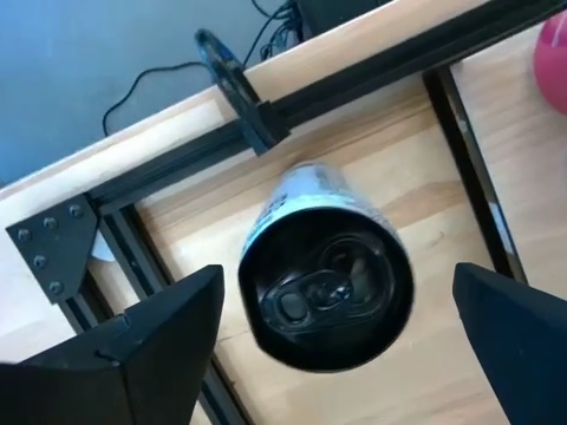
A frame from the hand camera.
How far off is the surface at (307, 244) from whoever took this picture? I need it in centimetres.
11.0 cm.
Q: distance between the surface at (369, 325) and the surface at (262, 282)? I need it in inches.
1.3 in.
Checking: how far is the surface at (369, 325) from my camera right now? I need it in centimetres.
11.3 cm.
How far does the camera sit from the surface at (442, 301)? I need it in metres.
0.272 m.
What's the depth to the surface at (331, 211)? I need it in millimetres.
107 mm.
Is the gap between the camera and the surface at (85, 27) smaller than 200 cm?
Yes.
